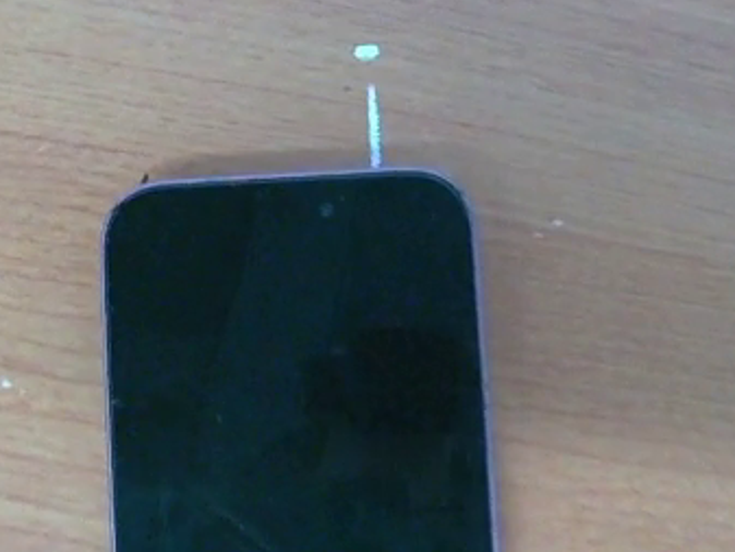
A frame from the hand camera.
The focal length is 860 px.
1. Point (727, 376) — depth? I need it in inches.
around 6.6 inches
2. Point (236, 393) — depth? I need it in inches.
around 6.3 inches
3. Point (243, 51) — depth? I need it in inches.
around 7.0 inches
